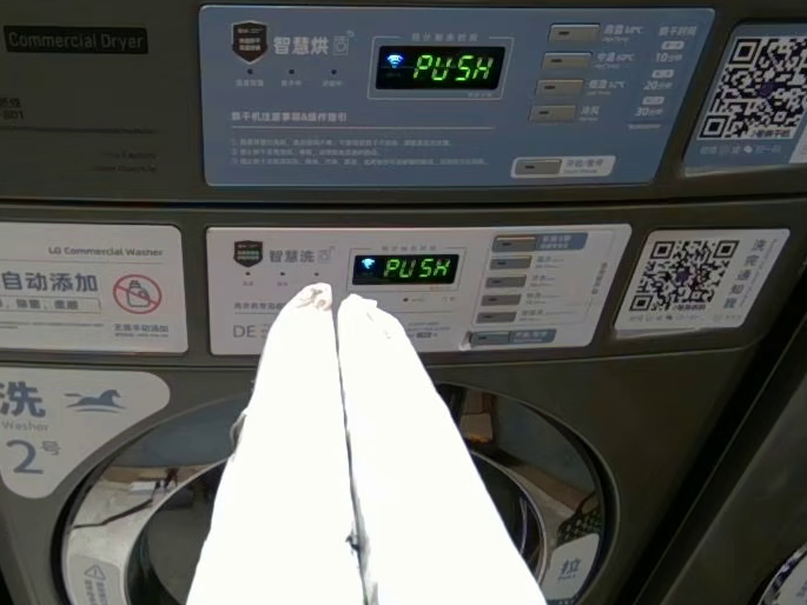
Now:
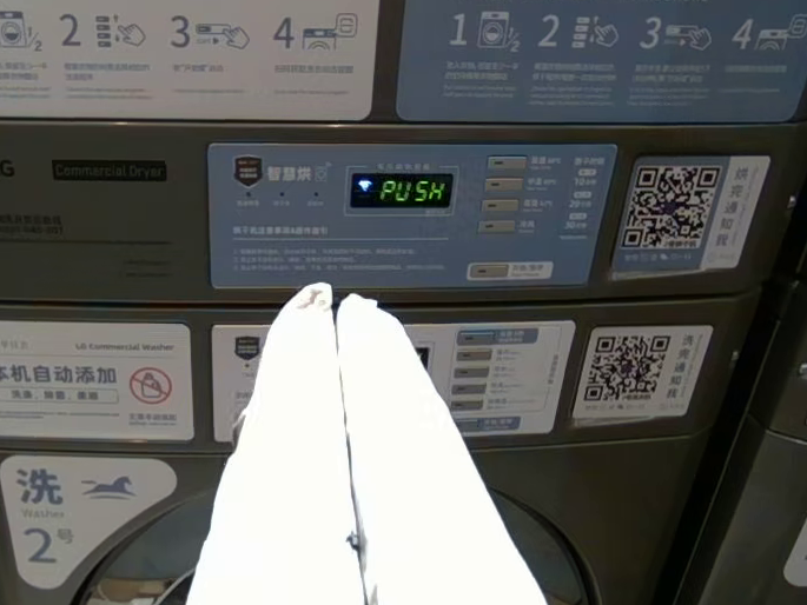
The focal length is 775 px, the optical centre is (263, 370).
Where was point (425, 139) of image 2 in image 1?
[472, 1]
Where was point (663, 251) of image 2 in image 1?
[749, 142]
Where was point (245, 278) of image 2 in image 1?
[246, 173]
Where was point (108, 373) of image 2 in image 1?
[88, 281]
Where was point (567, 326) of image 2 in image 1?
[622, 230]
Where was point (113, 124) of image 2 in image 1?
out of view
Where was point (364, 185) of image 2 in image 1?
[394, 60]
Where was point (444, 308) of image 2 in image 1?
[481, 210]
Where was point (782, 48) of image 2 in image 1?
out of view
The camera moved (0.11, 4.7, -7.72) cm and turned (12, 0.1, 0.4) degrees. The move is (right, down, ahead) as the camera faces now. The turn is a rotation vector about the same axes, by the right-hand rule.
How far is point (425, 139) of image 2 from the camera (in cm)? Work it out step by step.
In image 1: (472, 1)
Lens distortion: small
Corrected for the turn = (472, 1) rotated by (-12, -0.1, -0.4) degrees = (454, 183)
Parallax in y = 183 - 139 = 44 px
Pixels from centre = 183 - 370 = -187 px
Depth = (focal length * move down - pixels from centre * move ahead) / parallax = (775 * 4.7 - (-187) * (-7.72)) / 44 = (3642.5 - 1443.64) / 44 = 2198.86 / 44 = 50.0 cm
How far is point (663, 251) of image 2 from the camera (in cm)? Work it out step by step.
In image 1: (749, 142)
Lens distortion: small
Corrected for the turn = (749, 142) rotated by (-12, -0.1, -0.4) degrees = (728, 307)
Parallax in x = 728 - 663 = 65 px
Pixels from centre = 728 - 263 = 465 px
Depth = (focal length * move right - pixels from centre * move ahead) / parallax = (775 * 0.11 - 465 * (-7.72)) / 65 = (85.25 - (-3589.8)) / 65 = 3675.05 / 65 = 56.5 cm
